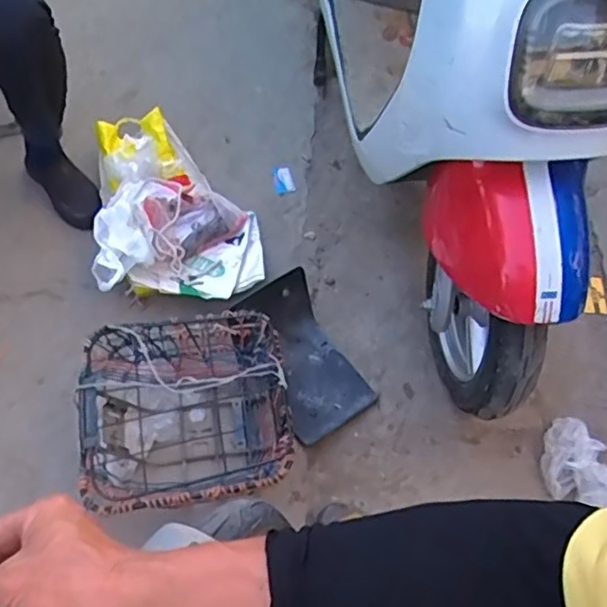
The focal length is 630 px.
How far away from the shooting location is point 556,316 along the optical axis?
828 mm

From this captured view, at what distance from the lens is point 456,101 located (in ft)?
2.43

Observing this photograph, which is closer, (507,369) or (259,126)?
(507,369)

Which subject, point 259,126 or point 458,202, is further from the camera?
point 259,126

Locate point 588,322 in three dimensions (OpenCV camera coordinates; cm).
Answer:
(57.8, 3.9, 128.6)

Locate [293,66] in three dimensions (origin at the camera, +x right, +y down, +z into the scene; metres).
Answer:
(-0.024, -0.557, 1.491)

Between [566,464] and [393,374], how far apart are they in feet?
1.10

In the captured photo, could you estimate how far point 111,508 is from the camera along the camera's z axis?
35.60 inches

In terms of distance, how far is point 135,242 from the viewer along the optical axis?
114.1 cm

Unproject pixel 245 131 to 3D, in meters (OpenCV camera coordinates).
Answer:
(-0.131, -0.388, 1.432)

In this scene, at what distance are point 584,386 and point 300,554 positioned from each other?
3.320 ft

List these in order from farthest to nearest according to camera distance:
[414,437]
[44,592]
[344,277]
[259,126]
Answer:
[259,126] → [344,277] → [414,437] → [44,592]

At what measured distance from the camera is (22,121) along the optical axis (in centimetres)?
115.0

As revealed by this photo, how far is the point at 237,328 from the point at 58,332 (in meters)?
0.35

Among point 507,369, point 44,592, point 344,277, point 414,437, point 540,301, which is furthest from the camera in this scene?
point 344,277

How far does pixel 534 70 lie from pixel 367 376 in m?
0.60

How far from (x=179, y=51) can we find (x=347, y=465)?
0.99 metres

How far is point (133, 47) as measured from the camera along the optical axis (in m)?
1.43

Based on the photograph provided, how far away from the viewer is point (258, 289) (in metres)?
1.18

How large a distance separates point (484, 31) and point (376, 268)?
0.69m

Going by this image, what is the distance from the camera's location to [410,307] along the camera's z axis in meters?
1.28

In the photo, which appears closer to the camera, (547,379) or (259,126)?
(547,379)

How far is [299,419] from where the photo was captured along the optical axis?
1.13 m
